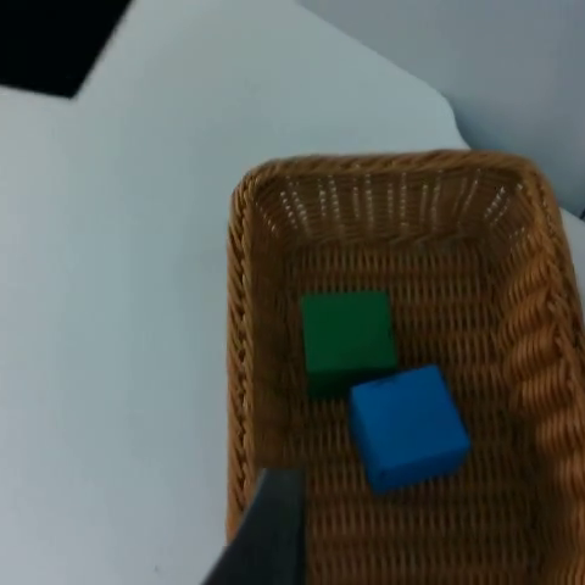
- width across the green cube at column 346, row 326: 4.9 cm.
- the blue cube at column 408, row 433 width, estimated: 5.7 cm.
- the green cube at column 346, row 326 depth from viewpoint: 41.7 cm.
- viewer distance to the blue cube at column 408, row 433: 38.8 cm.
